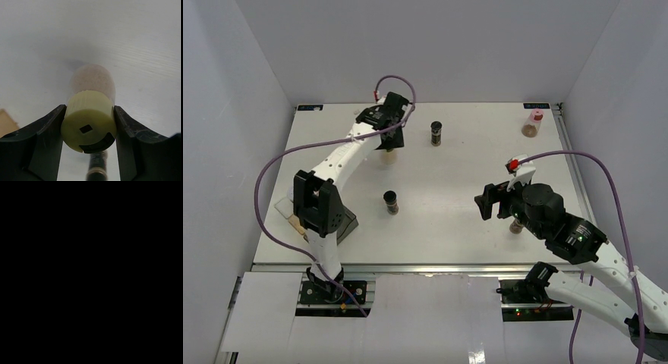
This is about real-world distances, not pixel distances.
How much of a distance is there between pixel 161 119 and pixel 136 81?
96 mm

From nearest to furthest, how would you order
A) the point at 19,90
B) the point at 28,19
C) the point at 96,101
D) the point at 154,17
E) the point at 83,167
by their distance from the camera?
the point at 96,101 → the point at 154,17 → the point at 28,19 → the point at 19,90 → the point at 83,167

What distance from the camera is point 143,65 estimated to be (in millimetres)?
276

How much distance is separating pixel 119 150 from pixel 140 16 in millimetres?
236

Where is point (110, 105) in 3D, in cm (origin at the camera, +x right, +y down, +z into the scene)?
(1.8, 1.4, 13.2)

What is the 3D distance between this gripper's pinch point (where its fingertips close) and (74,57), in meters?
0.16

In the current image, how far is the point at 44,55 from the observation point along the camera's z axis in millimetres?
293

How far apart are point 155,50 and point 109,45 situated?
86 mm

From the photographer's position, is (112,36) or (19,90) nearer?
(112,36)

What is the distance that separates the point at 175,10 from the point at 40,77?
0.910 feet

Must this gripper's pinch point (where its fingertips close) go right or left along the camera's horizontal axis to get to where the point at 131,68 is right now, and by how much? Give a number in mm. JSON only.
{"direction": "right", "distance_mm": 78}

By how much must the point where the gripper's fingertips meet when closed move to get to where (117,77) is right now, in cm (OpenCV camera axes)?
(5.3, -4.3, 13.7)

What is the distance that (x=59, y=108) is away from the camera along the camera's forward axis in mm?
134

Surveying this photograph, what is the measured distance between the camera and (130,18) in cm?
26.0

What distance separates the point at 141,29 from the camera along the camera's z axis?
0.26 meters

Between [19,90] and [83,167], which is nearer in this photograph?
[19,90]

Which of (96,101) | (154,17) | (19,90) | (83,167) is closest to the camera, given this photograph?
(96,101)

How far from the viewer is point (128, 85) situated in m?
0.29

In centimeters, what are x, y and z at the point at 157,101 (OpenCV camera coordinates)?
(13.2, 2.3, 28.9)

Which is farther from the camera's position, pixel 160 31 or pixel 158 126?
pixel 158 126

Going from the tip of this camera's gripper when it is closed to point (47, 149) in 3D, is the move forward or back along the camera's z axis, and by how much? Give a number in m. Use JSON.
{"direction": "back", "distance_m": 0.056}

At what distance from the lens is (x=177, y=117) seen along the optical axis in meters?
0.29

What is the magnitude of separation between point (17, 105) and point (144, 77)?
0.892 feet

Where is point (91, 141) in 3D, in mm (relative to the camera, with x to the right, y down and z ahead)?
(1, 44, 126)

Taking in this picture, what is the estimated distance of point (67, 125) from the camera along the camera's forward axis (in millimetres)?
120

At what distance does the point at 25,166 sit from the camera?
0.219 ft

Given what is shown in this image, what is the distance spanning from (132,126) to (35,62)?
0.851ft
